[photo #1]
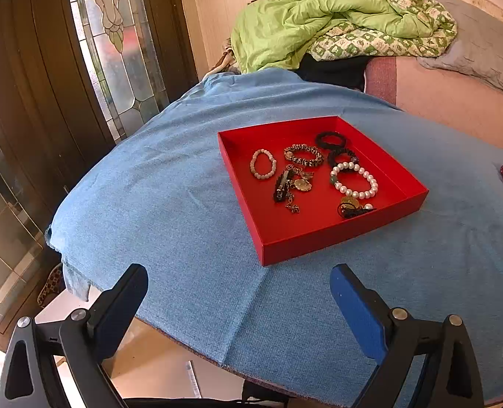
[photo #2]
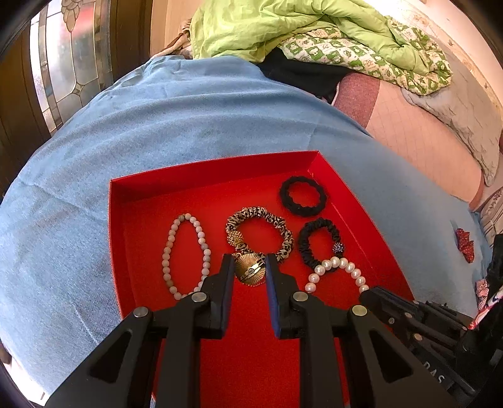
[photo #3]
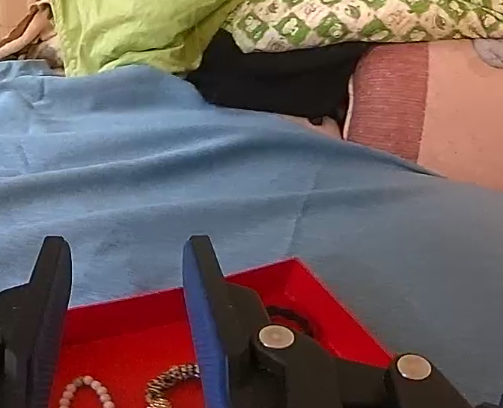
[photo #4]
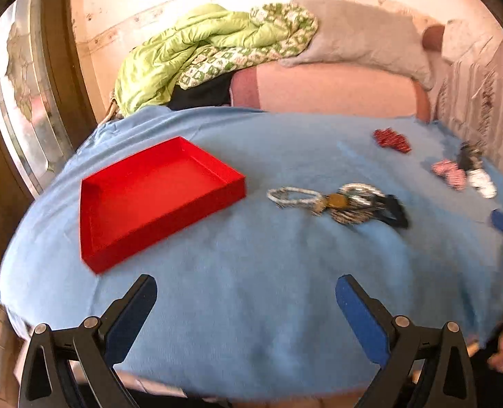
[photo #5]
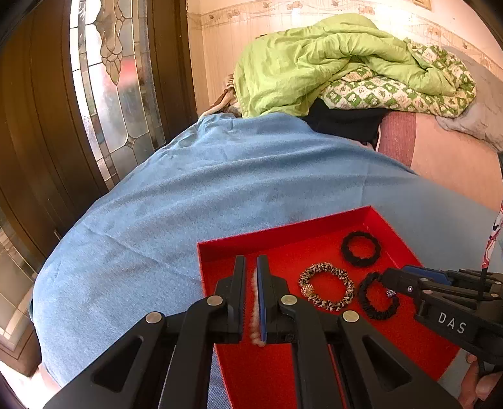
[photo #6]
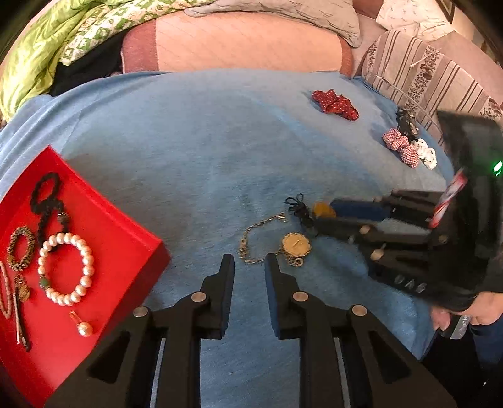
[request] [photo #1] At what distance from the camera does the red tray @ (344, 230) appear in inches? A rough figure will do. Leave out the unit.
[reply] 9
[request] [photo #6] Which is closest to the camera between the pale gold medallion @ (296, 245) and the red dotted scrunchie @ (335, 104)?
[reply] pale gold medallion
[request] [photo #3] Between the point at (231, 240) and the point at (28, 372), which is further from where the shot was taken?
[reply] point at (231, 240)
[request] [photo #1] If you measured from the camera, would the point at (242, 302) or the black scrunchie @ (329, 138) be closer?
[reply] point at (242, 302)
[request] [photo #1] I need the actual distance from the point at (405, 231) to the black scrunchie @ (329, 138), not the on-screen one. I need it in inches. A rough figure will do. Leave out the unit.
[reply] 9
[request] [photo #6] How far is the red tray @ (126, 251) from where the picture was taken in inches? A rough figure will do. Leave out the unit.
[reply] 5
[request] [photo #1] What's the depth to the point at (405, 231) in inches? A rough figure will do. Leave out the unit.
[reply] 9
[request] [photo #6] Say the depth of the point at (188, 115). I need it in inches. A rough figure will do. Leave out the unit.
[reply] 10
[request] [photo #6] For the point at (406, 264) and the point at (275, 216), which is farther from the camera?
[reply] point at (275, 216)
